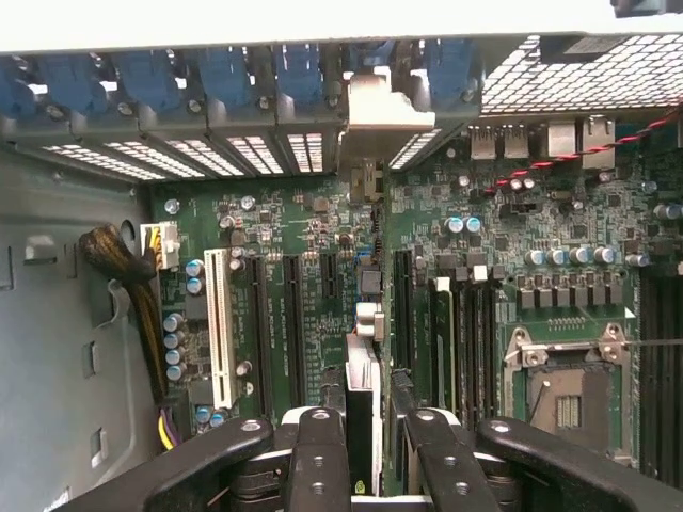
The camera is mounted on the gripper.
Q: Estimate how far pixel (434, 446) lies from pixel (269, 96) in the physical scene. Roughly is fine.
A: 10 cm
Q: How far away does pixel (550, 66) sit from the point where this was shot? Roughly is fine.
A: 14 cm
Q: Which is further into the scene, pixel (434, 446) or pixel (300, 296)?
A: Pixel (300, 296)
